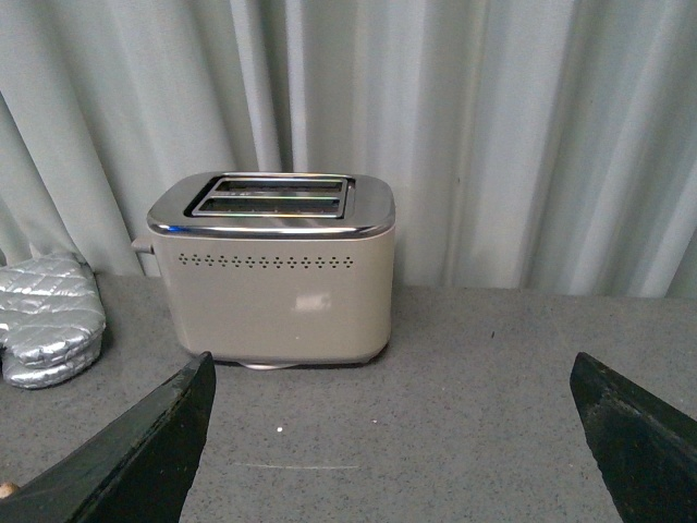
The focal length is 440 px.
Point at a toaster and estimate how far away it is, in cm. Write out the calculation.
Position in the image: (277, 260)
Opposite edges: (159, 269), (392, 272)
Size in pixels = sqrt((392 - 159)**2 + (272 - 269)**2) = 233 px
Physical size ~ 23.5 cm
Distance = focal length * physical size / size in pixels = 440 * 23.5 / 233 = 44.4 cm
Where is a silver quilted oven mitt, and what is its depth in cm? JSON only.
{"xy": [51, 311], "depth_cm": 53.3}
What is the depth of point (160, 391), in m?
0.082
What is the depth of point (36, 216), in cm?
63.4
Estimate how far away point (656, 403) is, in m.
0.079
